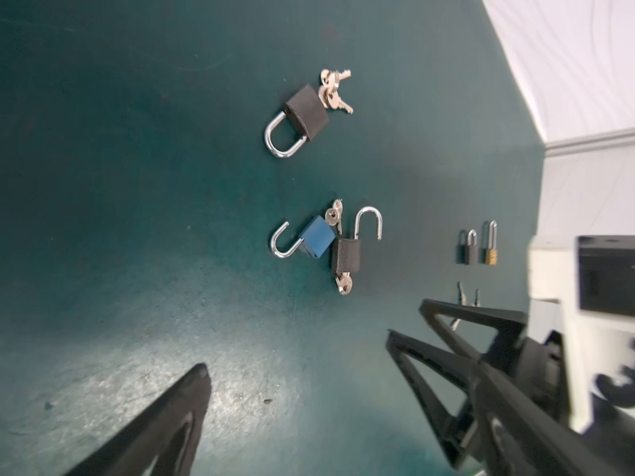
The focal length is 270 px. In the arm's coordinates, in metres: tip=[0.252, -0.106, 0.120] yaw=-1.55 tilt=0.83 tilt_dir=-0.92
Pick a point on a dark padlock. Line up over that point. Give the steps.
Dark padlock: pixel (304, 111)
Where the gripper would land: (221, 307)
Gap right in the image ≈ 0.058 m
Gap up in the image ≈ 0.134 m
Image right, in the arm's axes = (cos(yaw), sin(yaw)) = (cos(-1.55), sin(-1.55)) = (0.021, -1.000)
Image up, in the arm's axes = (-sin(yaw), cos(yaw)) = (1.000, 0.021)
Move = gap right * image right + gap up * image up = 0.058 * (0.021, -1.000) + 0.134 * (1.000, 0.021) = (0.135, -0.055) m
Target = tip + move = (0.252, -0.106) + (0.135, -0.055) = (0.387, -0.161) m
Length of the move = sqrt(0.135^2 + (-0.055)^2) = 0.146 m
Lined up already (within 0.02 m)? 0.146 >= 0.02, so no
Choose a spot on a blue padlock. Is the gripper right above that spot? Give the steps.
Blue padlock: pixel (315, 238)
Where the gripper would land: (221, 307)
Gap right in the image ≈ 0.070 m
Gap up in the image ≈ 0.042 m
Image right, in the arm's axes = (cos(yaw), sin(yaw)) = (cos(-1.55), sin(-1.55)) = (0.021, -1.000)
Image up, in the arm's axes = (-sin(yaw), cos(yaw)) = (1.000, 0.021)
Move = gap right * image right + gap up * image up = 0.070 * (0.021, -1.000) + 0.042 * (1.000, 0.021) = (0.043, -0.069) m
Target = tip + move = (0.252, -0.106) + (0.043, -0.069) = (0.295, -0.175) m
Length of the move = sqrt(0.043^2 + (-0.069)^2) = 0.081 m
Lined up (within 0.02 m)? 0.081 >= 0.02, so no
